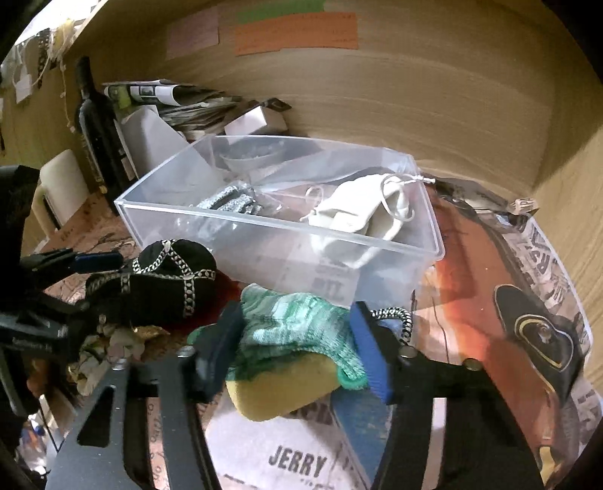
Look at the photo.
Report the depth value at point (286, 188). [meters]
=> 0.294 m
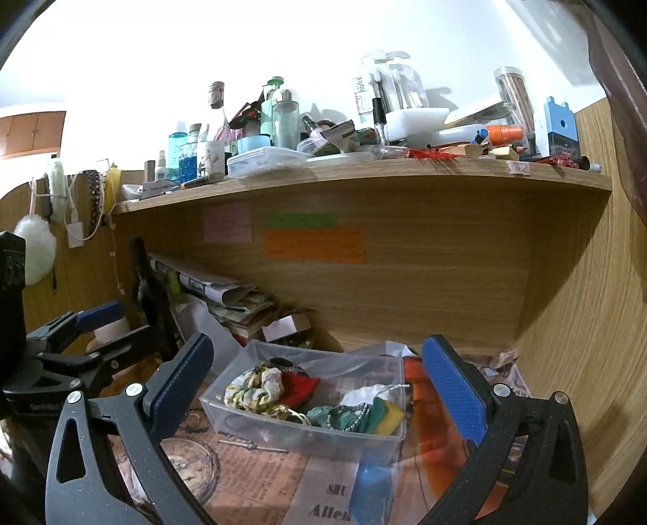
Report the depth value at point (173, 118). [meters]
=> 0.523 m
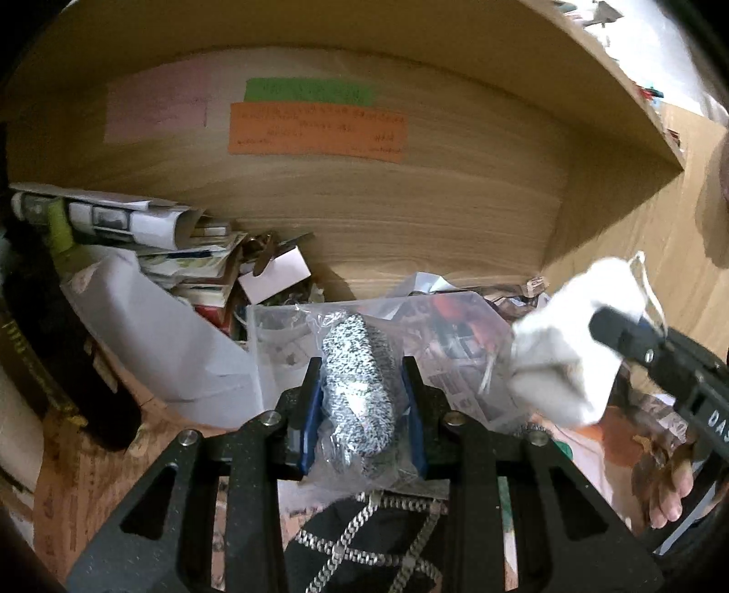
Report the depth value at point (233, 292). [meters]
=> 0.270 m
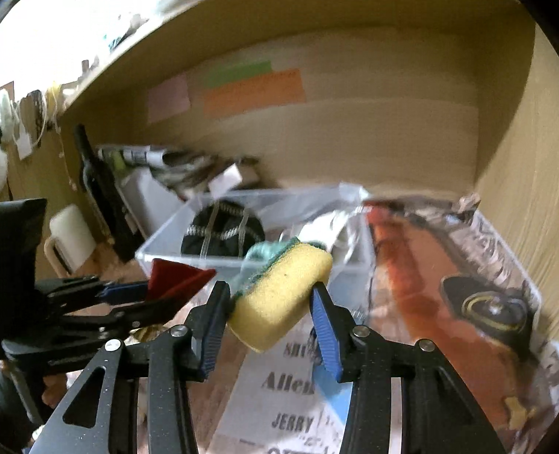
Report the depth value at point (346, 352). [meters]
=> 0.065 m
